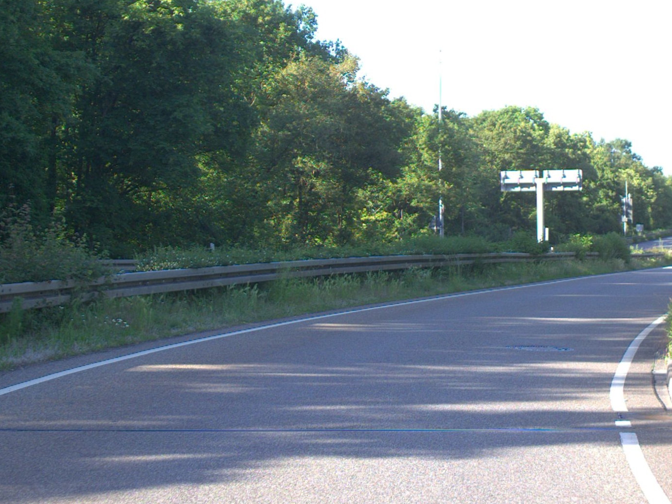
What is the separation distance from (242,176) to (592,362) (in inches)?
1715

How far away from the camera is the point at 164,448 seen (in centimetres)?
1099

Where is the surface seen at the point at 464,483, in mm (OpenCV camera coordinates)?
(763, 1368, 9970)

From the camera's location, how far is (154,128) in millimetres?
49432

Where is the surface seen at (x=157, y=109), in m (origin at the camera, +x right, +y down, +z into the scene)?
(-5.36, -4.23, 49.98)

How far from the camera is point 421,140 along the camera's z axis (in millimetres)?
77340

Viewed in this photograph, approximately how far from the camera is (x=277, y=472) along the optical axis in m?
10.2

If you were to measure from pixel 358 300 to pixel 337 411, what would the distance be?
17932 millimetres

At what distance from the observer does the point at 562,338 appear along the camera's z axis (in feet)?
75.6

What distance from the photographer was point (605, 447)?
11.9m

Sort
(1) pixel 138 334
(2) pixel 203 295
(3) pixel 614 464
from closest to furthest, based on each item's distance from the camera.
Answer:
(3) pixel 614 464 < (1) pixel 138 334 < (2) pixel 203 295

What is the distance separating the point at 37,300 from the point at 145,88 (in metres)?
32.0

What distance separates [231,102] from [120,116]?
5.05 meters

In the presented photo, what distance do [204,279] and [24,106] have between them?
1629 cm

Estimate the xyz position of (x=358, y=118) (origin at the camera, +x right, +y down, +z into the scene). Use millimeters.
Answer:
(951, -5610, 70666)

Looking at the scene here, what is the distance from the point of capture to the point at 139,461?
10.5 m

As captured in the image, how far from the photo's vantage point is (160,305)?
20817 millimetres

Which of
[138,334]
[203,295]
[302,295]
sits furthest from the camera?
[302,295]

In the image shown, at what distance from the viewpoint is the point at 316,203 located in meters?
72.0

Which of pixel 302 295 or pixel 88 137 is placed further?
pixel 88 137

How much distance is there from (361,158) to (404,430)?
2313 inches

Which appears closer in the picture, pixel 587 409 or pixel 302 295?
pixel 587 409

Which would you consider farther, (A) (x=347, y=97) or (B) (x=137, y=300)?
(A) (x=347, y=97)
